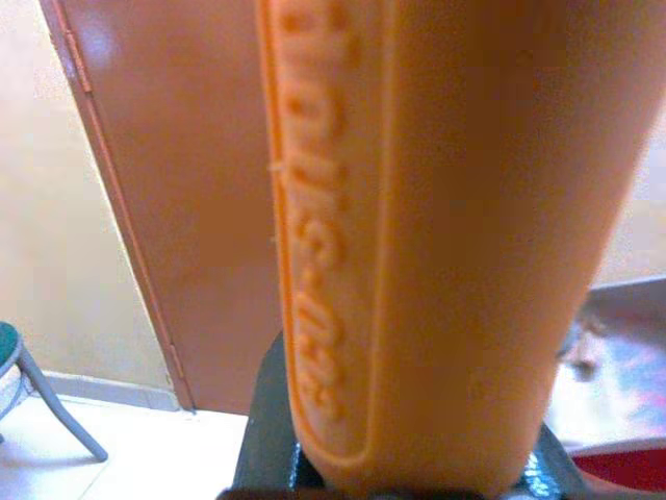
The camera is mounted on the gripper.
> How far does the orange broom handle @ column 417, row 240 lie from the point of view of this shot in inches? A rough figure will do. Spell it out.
Two inches.
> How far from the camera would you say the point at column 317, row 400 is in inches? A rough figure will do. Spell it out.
Three inches.
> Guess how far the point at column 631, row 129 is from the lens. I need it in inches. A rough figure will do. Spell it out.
Two inches.
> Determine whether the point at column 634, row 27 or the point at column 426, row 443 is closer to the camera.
The point at column 634, row 27.
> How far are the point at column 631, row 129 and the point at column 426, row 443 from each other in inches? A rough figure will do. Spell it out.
Two inches.
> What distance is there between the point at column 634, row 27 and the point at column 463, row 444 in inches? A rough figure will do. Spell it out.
Two inches.
